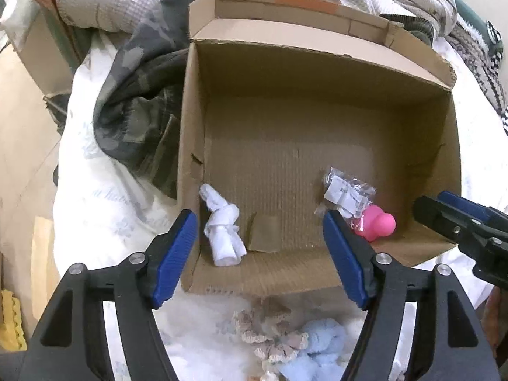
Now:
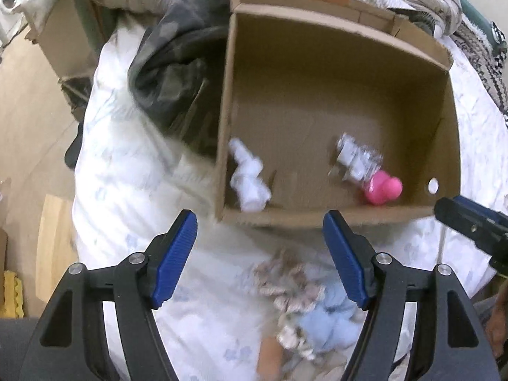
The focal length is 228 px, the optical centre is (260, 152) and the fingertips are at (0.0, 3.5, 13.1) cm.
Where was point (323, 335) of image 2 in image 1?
[306, 379]
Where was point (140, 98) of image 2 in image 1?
[105, 139]
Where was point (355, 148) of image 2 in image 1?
[345, 183]
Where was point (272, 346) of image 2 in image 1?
out of view
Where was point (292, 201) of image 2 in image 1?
[274, 246]
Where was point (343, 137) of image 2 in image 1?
[330, 172]
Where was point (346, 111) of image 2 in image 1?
[335, 140]
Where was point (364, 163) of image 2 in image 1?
[354, 199]
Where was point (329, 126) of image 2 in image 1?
[315, 158]
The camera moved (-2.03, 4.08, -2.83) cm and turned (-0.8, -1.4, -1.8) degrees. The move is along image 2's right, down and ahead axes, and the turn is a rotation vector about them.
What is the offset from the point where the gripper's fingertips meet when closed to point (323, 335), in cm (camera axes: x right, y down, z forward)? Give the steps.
Same point in image 1: (306, 379)
Lens distortion: too large to triangulate
Depth by eye ~ 15.2 cm
Right of the camera ~ 5.8 cm
Down from the camera ~ 16.7 cm
From the fingertips = (right, down, depth) - fingertips = (5.8, 16.7, 15.2) - (0.0, 3.5, 13.1) = (5.8, 13.2, 2.1) cm
Is that point where the fingertips would close? no
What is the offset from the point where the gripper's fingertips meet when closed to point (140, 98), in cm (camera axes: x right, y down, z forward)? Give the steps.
Same point in image 1: (105, 139)
Lens distortion: too large to triangulate
Depth by eye ~ 22.8 cm
Right of the camera ~ -13.6 cm
Down from the camera ~ -6.1 cm
From the fingertips = (right, down, depth) - fingertips = (-13.6, -6.1, 22.8) - (0.0, 3.5, 13.1) = (-13.6, -9.6, 9.7) cm
Is that point where the fingertips would close? no
